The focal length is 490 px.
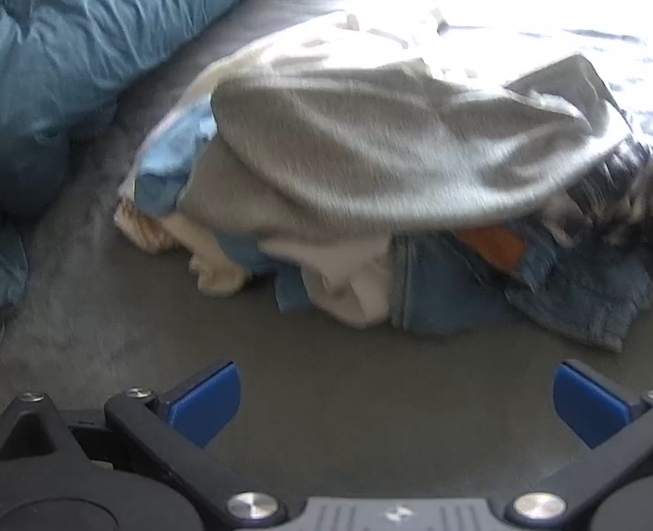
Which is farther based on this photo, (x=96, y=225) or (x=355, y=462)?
(x=96, y=225)

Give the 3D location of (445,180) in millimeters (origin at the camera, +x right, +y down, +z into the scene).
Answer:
(114, -82, 456)

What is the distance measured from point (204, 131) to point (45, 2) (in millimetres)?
369

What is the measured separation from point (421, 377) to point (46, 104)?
23.00 inches

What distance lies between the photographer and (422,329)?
496 millimetres

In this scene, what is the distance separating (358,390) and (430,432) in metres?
0.083

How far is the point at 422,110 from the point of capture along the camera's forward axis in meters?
0.490

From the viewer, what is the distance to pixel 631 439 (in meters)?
0.070

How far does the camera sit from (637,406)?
8.5 cm

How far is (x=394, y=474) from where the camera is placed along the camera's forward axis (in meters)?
0.424

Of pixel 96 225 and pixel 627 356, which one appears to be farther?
pixel 96 225

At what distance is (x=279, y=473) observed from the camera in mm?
434

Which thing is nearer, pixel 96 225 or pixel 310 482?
pixel 310 482

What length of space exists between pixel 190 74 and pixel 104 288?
1.456 feet

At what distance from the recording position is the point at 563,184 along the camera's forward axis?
16.99 inches

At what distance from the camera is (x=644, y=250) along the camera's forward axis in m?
0.488

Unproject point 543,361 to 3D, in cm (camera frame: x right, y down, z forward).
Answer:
(22.6, 10.2, 47.1)

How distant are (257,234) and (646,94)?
28.45 inches

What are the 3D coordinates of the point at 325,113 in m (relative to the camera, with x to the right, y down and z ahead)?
(-0.004, -0.155, 0.484)

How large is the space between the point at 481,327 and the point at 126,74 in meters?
0.620

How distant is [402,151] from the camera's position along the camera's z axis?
471 mm
